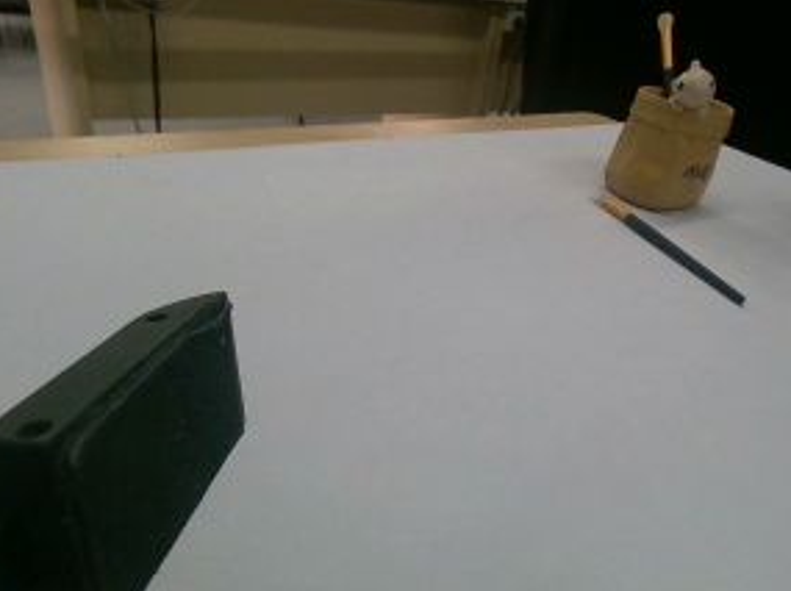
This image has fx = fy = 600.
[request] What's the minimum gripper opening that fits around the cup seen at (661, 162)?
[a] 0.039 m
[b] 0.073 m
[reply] [b]
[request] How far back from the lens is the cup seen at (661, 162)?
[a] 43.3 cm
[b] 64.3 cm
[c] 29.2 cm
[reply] [a]
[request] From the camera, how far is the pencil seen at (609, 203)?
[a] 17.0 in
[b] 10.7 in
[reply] [a]
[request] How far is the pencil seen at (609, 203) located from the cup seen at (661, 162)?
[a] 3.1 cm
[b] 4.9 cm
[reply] [b]
